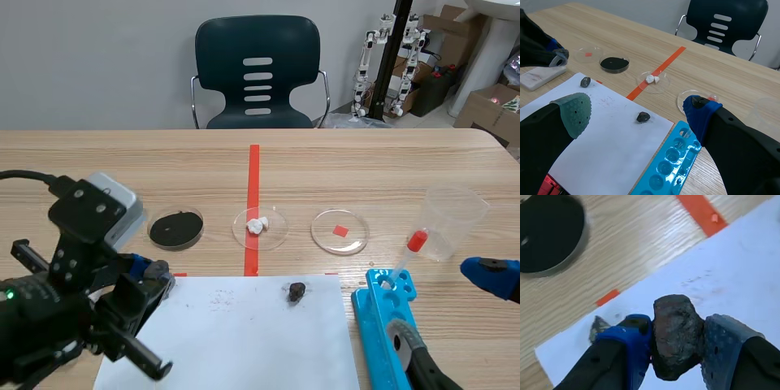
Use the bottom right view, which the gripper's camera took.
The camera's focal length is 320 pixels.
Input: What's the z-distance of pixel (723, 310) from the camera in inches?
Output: That's 9.4 inches.
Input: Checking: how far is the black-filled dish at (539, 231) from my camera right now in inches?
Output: Looks like 10.7 inches.
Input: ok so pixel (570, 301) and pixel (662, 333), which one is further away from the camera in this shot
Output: Farther: pixel (570, 301)
